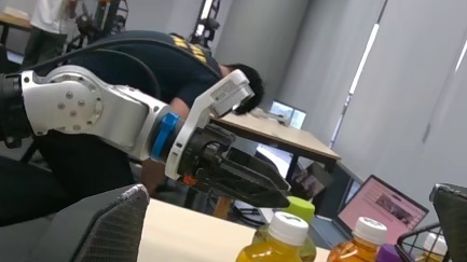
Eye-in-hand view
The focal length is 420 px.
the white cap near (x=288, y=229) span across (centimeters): 3.0
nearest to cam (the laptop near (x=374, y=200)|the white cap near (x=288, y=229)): white cap
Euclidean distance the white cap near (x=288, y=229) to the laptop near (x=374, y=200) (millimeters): 1054
